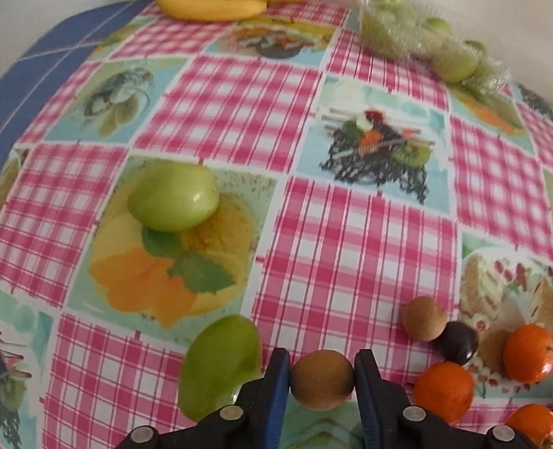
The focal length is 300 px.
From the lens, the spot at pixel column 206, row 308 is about 15.5 centimeters away.
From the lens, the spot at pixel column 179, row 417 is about 12.7 centimeters away.
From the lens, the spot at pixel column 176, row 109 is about 22.1 centimeters away.
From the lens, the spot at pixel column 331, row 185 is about 19.1 centimeters away.
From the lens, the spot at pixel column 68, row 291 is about 15.5 centimeters away.
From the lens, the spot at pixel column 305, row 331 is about 15.0 centimeters away.
